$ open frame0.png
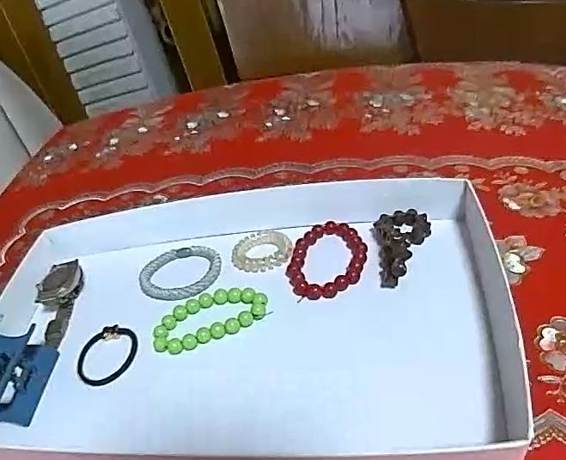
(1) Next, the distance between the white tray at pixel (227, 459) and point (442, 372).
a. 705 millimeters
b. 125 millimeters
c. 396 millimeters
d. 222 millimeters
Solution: b. 125 millimeters
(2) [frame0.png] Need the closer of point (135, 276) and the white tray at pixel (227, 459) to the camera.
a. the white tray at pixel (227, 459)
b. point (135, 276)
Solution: a. the white tray at pixel (227, 459)
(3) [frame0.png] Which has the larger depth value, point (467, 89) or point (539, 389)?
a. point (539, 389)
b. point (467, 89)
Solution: b. point (467, 89)
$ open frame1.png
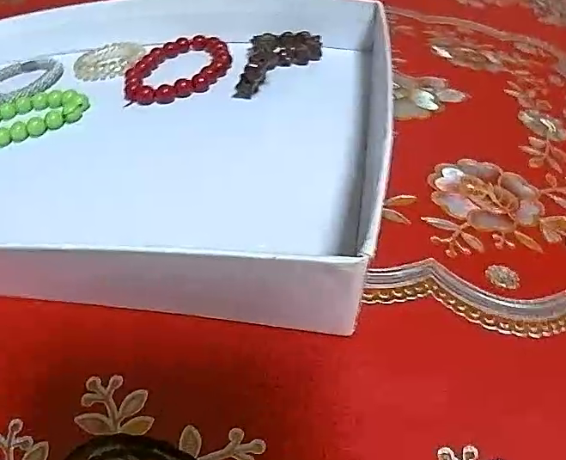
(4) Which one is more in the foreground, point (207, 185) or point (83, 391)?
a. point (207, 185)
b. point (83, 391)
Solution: b. point (83, 391)
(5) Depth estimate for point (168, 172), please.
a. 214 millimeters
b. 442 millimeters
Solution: a. 214 millimeters
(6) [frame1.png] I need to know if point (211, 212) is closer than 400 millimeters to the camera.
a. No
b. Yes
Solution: b. Yes
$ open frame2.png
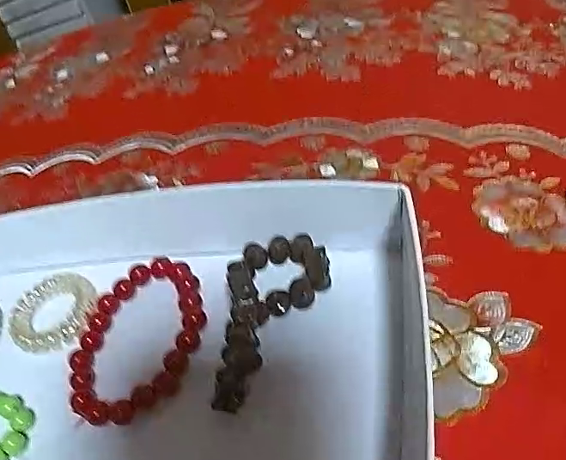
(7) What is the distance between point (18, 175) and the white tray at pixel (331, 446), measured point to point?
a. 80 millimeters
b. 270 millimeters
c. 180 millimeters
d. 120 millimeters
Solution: b. 270 millimeters
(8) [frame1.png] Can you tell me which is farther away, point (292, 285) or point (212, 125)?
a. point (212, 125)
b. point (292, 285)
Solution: a. point (212, 125)
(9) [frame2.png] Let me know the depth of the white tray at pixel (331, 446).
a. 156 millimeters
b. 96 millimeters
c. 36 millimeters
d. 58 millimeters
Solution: a. 156 millimeters
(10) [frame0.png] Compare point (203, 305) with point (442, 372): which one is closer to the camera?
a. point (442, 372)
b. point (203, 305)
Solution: a. point (442, 372)
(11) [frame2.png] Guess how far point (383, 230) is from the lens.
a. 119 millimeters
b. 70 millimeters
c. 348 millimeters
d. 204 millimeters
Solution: d. 204 millimeters
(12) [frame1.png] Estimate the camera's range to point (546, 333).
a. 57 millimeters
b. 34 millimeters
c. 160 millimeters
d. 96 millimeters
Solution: c. 160 millimeters
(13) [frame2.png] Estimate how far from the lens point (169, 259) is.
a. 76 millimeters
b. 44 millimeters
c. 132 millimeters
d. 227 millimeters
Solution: d. 227 millimeters
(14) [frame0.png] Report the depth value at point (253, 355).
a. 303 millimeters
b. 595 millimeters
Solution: a. 303 millimeters
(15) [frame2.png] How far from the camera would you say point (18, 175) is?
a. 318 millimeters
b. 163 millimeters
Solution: a. 318 millimeters
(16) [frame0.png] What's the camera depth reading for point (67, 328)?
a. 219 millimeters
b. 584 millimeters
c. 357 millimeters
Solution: c. 357 millimeters
